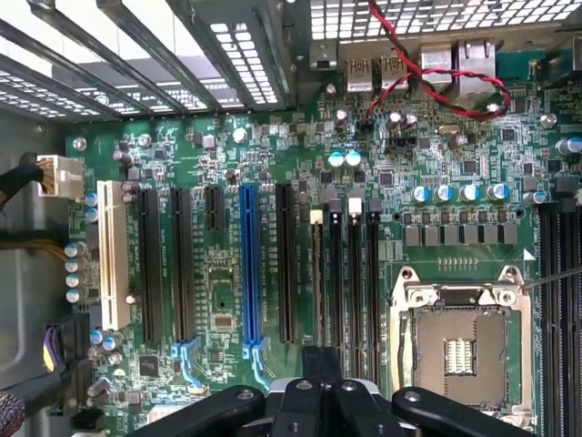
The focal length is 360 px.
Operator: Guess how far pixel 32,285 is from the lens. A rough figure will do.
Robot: It's roughly 20 cm from the lens.
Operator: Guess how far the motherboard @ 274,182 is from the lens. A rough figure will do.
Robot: It's roughly 21 cm from the lens.
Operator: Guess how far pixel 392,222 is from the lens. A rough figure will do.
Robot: It's roughly 20 cm from the lens.
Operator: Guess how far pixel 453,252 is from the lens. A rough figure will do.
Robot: It's roughly 20 cm from the lens.
